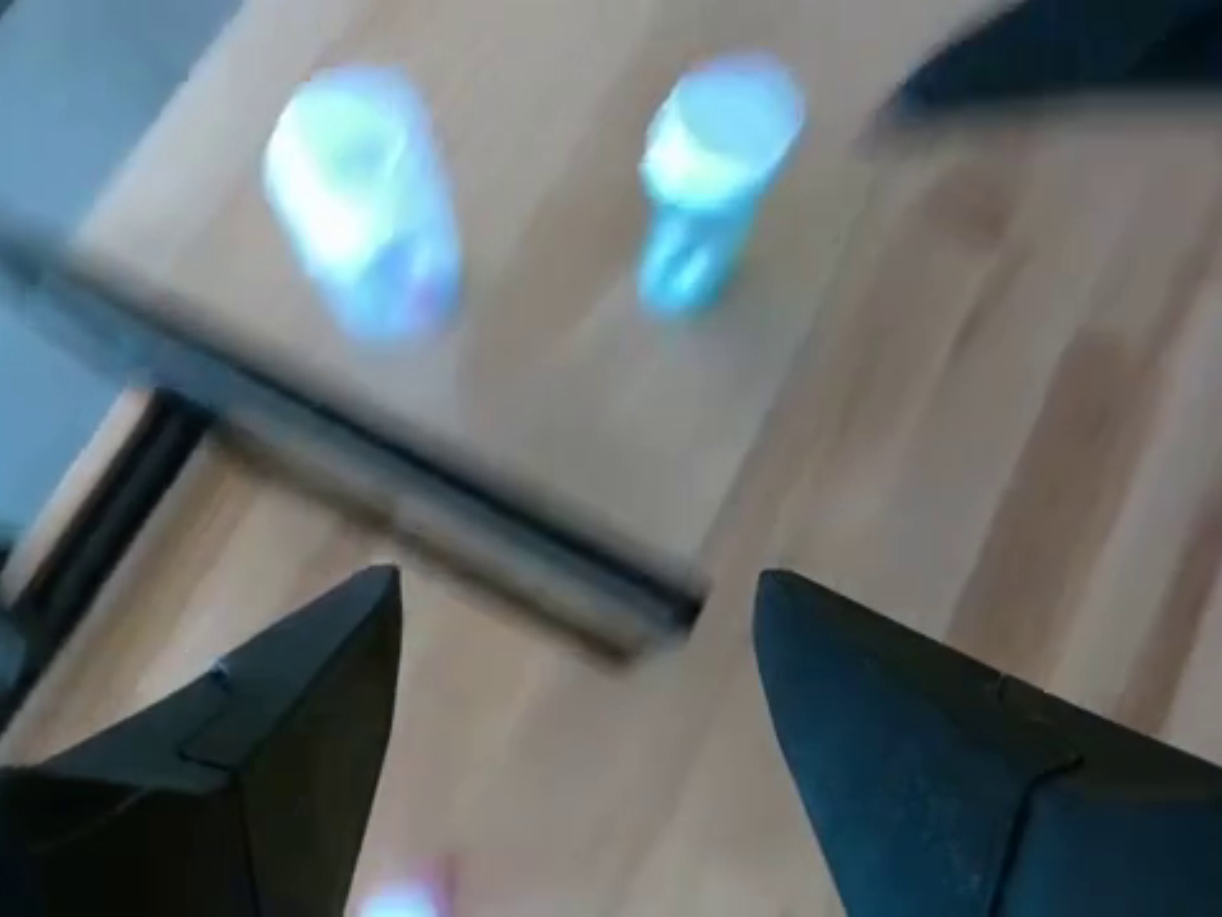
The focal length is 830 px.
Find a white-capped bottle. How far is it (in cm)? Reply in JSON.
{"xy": [726, 126], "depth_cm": 16.3}
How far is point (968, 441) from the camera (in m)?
0.357
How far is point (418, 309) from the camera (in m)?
0.203
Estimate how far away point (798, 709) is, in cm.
9.4
